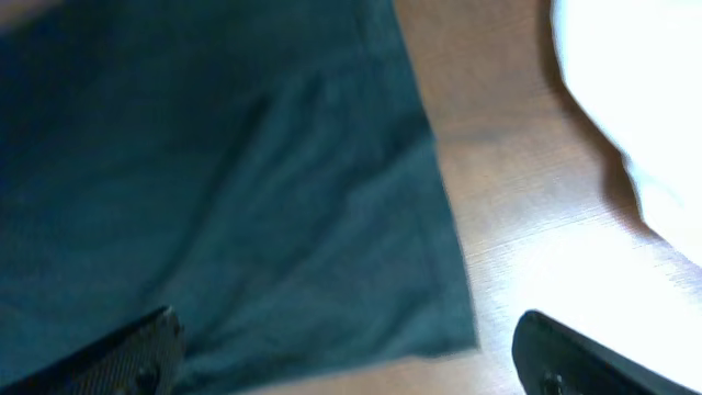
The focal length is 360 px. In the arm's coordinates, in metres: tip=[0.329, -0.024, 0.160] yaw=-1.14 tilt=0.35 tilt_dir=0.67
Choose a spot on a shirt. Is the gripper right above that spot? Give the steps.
Shirt: at (219, 165)
Spot straight below the gripper: (368, 224)
Offset right in the picture ≈ -0.111 m
Offset up in the picture ≈ 0.042 m
Picture right, in the arm's axes = (cos(yaw), sin(yaw)) = (cos(-1.14), sin(-1.14)) = (0.418, -0.909)
Picture up, in the arm's axes = (-sin(yaw), cos(yaw)) = (0.909, 0.418)
Move = offset right × picture right + offset up × picture up = -0.111 × (0.418, -0.909) + 0.042 × (0.909, 0.418) = (-0.008, 0.118) m
New position = tip + move = (0.329, -0.024) + (-0.008, 0.118) = (0.321, 0.094) m
Length of the move = √((-0.008)² + 0.118²) = 0.118 m
Lined up (within 0.02 m)? 0.118 ≥ 0.02, so no
